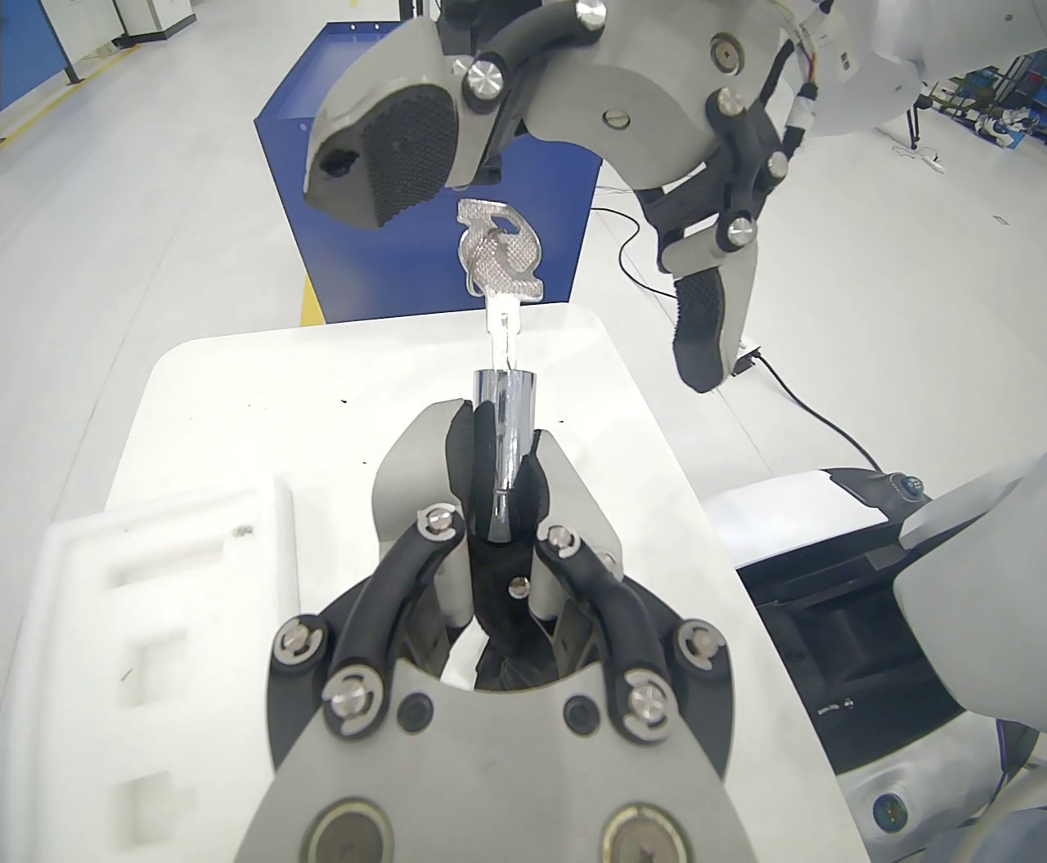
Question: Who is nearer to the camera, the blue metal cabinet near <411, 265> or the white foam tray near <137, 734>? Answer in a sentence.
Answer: The white foam tray is the nearer one.

